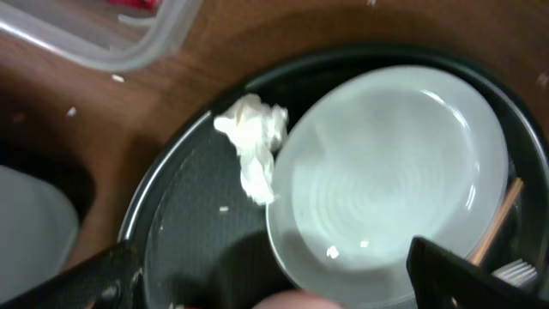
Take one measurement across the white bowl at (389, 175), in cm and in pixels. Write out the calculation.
Real size ~ 19.2 cm
Edges: (282, 267), (486, 102)
Size in pixels = sqrt((486 - 282)**2 + (267 - 102)**2) = 262 px
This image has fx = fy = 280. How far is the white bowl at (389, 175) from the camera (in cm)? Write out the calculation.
Distance from the camera = focal length * real size / size in pixels = 280 * 19.2 / 262 = 20.5 cm
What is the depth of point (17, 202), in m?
0.18
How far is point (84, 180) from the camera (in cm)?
18.4
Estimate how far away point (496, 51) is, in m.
0.21
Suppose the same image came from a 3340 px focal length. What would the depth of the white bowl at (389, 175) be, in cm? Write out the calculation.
Distance from the camera = focal length * real size / size in pixels = 3340 * 19.2 / 262 = 244.8 cm
